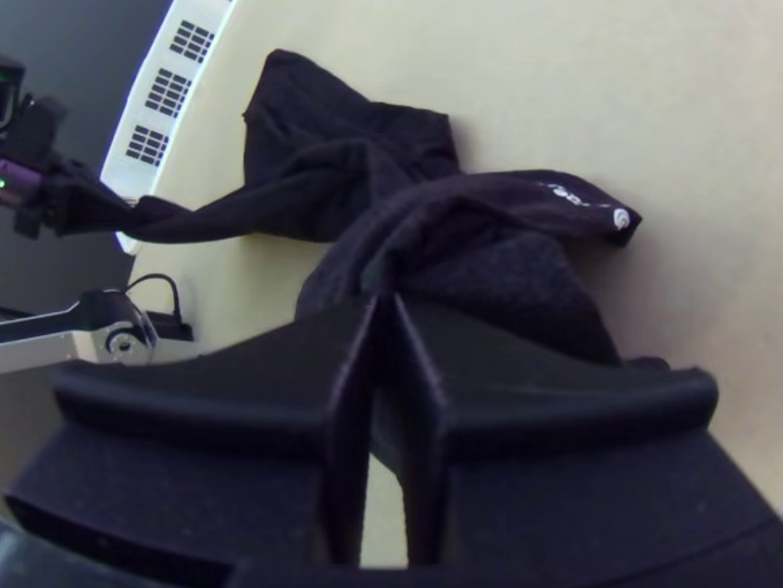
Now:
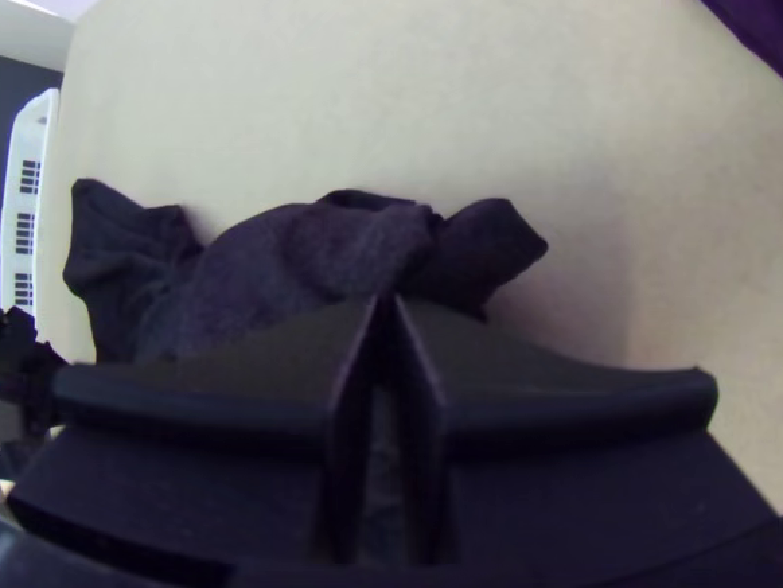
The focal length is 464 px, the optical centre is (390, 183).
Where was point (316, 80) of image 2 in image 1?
[628, 43]
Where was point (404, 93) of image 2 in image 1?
[715, 88]
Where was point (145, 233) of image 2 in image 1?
[366, 126]
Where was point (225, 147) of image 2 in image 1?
[504, 70]
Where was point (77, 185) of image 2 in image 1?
[275, 54]
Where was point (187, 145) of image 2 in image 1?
[451, 55]
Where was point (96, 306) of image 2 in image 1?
[268, 180]
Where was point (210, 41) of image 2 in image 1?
out of view
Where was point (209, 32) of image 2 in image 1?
out of view
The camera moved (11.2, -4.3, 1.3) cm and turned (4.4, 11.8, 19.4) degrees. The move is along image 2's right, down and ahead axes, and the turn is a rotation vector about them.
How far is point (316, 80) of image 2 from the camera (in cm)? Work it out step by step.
Match in image 1: (628, 43)
Lens distortion: too large to triangulate
Depth by eye ~ 28.9 cm
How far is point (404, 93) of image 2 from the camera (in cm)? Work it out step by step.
Match in image 1: (715, 88)
Lens distortion: too large to triangulate
Depth by eye ~ 25.1 cm
